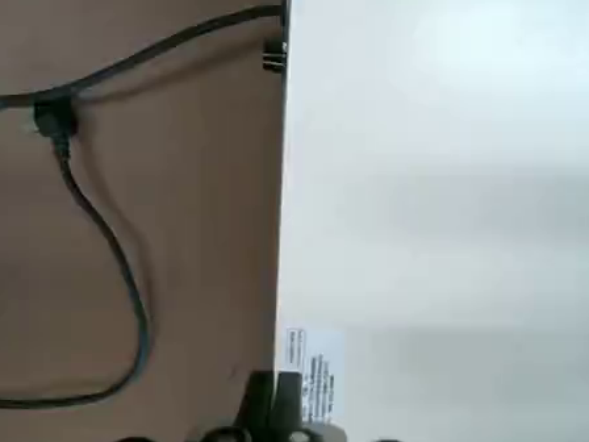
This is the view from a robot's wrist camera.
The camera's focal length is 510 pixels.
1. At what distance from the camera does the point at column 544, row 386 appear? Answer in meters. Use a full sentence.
The estimated depth of the point at column 544, row 386 from the camera is 0.225 meters.
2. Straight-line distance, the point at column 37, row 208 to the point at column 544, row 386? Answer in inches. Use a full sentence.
The 3D distance between the point at column 37, row 208 and the point at column 544, row 386 comes to 15.3 inches.
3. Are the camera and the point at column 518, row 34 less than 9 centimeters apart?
No
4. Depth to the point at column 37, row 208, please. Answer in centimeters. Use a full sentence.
The point at column 37, row 208 appears at a camera distance of 42.2 centimeters.
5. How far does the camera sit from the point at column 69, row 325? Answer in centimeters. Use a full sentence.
The distance between the lens and the point at column 69, row 325 is 44.5 centimeters.
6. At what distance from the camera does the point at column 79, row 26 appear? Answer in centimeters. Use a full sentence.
The point at column 79, row 26 sits 39.1 centimeters from the camera.
